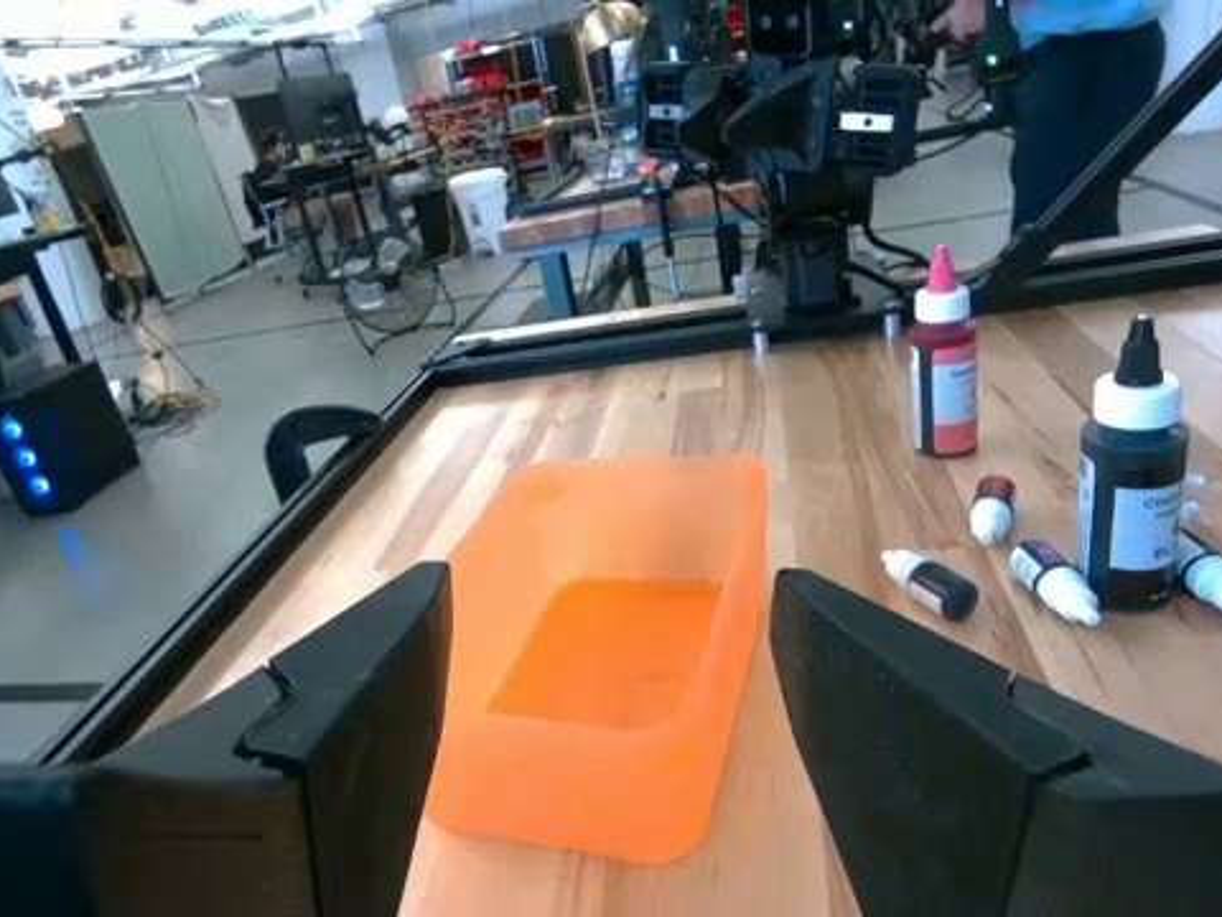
From end to end, how long is the black bottle at pixel (1131, 485)? Tell me briefly. Answer: I'd put the black bottle at pixel (1131, 485) at 116 mm.
How far is the red bottle at pixel (943, 357) from where the picture was taken? Tell me briefly. Answer: Close to 457 mm.
Quick question, how long is the red bottle at pixel (943, 357)? Tell me briefly. Answer: Looks like 120 mm.
How much distance separates the camera from the black bottle at pixel (1131, 485)? Tell me briefly. Answer: Somewhere near 311 mm.
